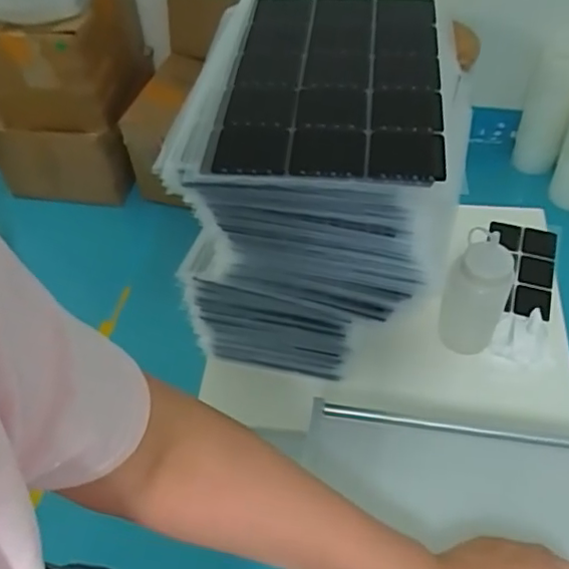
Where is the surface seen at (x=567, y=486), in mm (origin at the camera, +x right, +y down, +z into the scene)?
(259, 185, 552)

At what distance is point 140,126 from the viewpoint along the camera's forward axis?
5.390 ft

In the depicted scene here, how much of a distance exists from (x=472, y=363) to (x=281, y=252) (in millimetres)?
400

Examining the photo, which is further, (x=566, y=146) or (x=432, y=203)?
(x=566, y=146)

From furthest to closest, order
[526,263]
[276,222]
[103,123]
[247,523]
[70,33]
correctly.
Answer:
[103,123] > [70,33] > [526,263] > [276,222] > [247,523]

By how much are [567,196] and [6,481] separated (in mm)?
1796

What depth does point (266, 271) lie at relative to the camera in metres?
0.584

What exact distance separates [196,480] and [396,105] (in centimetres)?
34.0

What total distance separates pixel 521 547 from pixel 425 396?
1.104 ft

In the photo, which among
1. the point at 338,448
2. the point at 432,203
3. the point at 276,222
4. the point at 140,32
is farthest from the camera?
the point at 140,32

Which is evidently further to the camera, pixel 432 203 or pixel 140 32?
pixel 140 32

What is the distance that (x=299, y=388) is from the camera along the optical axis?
2.667 ft

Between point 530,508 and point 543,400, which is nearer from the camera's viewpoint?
point 530,508

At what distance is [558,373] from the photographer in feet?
2.571

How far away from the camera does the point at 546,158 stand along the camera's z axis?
1.768 metres

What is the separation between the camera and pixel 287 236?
52.0 centimetres

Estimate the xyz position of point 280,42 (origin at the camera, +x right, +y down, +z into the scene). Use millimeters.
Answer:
(-4, -223, 562)

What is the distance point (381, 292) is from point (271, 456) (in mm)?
209

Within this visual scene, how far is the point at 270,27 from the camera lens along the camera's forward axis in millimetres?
571

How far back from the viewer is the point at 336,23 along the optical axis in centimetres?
57.2

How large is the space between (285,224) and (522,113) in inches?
60.26

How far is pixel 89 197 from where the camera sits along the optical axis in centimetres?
194.4

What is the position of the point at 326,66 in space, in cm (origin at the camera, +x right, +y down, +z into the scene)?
(3.7, -19.2, 53.5)
